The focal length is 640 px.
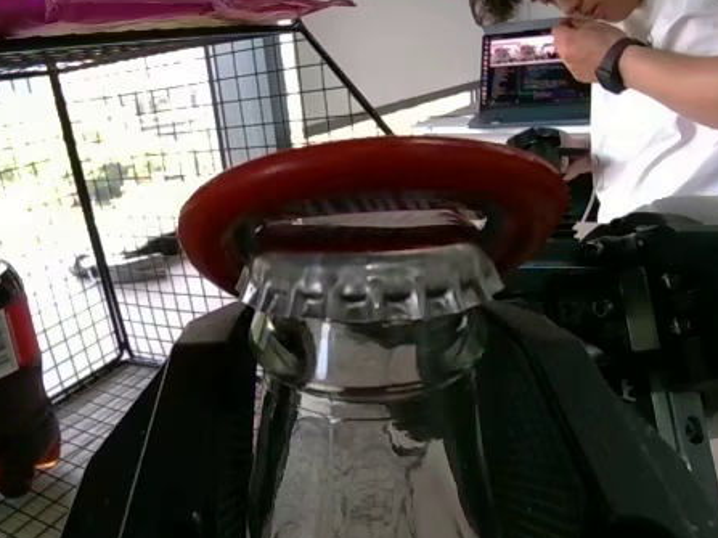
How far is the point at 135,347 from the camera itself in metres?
0.460

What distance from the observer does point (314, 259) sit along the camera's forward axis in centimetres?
7.1

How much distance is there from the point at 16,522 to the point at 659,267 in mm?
300

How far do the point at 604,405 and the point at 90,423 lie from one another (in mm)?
369

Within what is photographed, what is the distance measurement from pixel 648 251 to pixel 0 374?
0.913 feet

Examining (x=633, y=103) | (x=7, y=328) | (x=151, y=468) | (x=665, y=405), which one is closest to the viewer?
(x=151, y=468)

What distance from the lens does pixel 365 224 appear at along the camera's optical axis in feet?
0.238

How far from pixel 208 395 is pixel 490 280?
3.6 centimetres

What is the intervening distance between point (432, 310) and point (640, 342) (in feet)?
0.301

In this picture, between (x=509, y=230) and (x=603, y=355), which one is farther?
(x=603, y=355)

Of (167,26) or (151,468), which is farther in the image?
(167,26)

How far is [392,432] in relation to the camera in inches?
3.06

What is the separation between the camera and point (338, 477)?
0.258 feet

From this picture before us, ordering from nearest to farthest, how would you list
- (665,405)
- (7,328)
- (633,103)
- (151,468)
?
(151,468) < (665,405) < (7,328) < (633,103)

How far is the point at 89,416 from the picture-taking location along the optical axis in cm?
38.4

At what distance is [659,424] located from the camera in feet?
0.478

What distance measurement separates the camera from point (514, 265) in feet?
0.277

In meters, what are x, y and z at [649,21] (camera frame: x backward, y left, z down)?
(-0.938, -0.412, -0.353)

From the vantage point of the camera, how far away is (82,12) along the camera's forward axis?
0.511ft

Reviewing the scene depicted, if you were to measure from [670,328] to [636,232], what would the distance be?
0.91 inches

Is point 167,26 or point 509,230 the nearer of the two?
point 509,230

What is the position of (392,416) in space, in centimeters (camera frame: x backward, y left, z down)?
(-7.7, -0.4, 1.8)

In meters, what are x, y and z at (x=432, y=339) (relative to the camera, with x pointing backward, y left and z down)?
(-0.076, -0.009, 0.008)
